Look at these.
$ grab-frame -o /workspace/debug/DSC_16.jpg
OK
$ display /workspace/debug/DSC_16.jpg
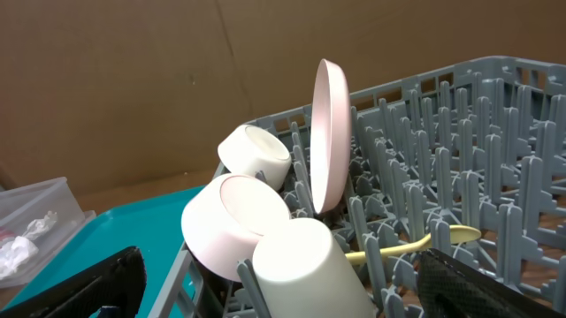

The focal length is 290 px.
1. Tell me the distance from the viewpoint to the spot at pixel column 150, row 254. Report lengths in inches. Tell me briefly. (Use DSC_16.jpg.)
Maybe 17.4 inches.
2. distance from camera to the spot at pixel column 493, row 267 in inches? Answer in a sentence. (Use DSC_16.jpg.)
The camera is 10.1 inches from the spot at pixel column 493, row 267.
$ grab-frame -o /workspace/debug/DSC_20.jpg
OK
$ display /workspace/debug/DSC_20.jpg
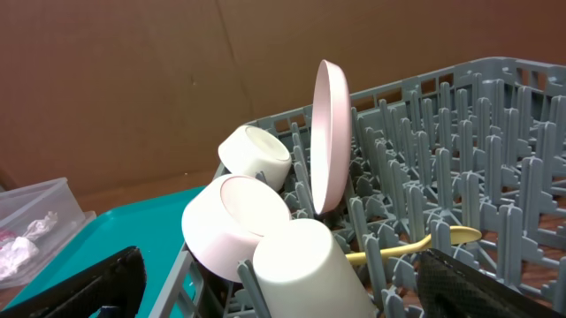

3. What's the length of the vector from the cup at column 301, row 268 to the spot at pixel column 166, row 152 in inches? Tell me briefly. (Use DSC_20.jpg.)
23.5 inches
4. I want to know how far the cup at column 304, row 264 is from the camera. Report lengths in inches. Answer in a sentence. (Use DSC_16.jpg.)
The camera is 6.8 inches from the cup at column 304, row 264.
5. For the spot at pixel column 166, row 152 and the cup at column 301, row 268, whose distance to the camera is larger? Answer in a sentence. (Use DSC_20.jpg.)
The spot at pixel column 166, row 152 is further away.
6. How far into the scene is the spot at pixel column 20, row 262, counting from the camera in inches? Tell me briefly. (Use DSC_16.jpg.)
19.7 inches or so.
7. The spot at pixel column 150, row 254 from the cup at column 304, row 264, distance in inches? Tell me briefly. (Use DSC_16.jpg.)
Looks like 14.0 inches.
